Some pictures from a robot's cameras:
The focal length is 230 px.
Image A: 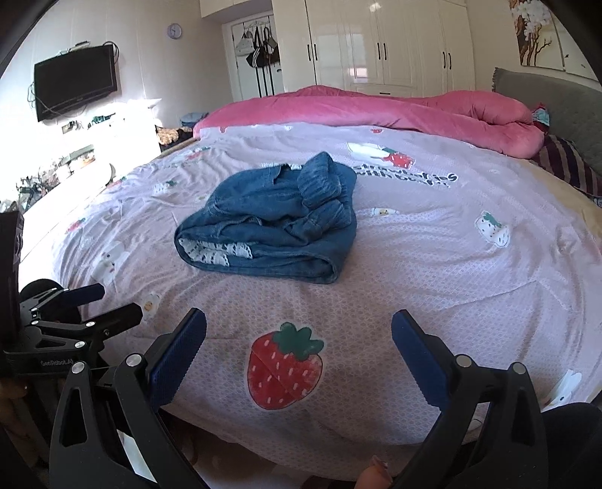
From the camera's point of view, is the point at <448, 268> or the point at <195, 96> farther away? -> the point at <195, 96>
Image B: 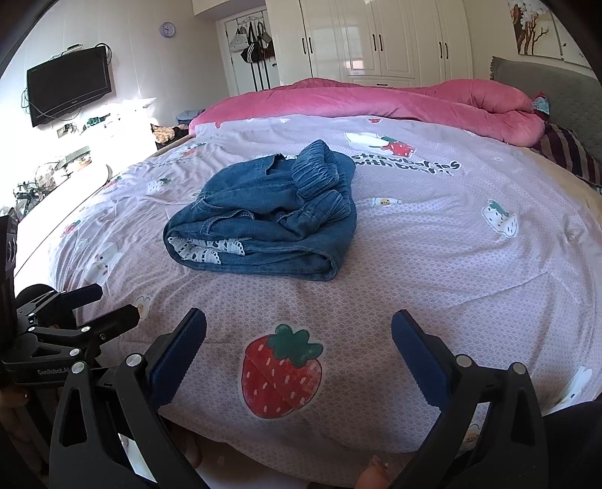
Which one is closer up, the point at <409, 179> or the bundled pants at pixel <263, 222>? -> the bundled pants at pixel <263, 222>
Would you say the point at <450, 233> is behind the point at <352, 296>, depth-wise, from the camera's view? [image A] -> yes
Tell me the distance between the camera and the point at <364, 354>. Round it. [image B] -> 13cm
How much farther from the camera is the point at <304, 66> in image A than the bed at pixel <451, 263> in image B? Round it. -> 192cm
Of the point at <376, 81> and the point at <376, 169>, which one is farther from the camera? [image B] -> the point at <376, 81>
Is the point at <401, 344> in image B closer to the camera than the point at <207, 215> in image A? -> yes
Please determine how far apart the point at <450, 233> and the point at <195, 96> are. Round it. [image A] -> 304cm
